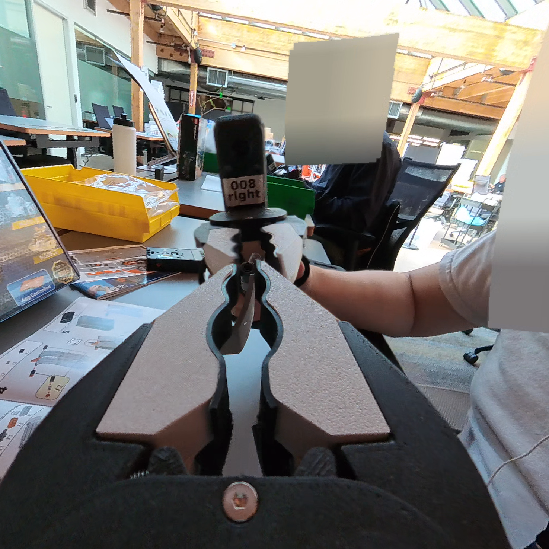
range to pixel 120,241: 0.61 m
3D dist pixel 340,357 to pixel 493,147: 6.82 m
pixel 245,437 depth from viewpoint: 0.26 m
pixel 493,147 vs pixel 48,156 nearer: pixel 48,156
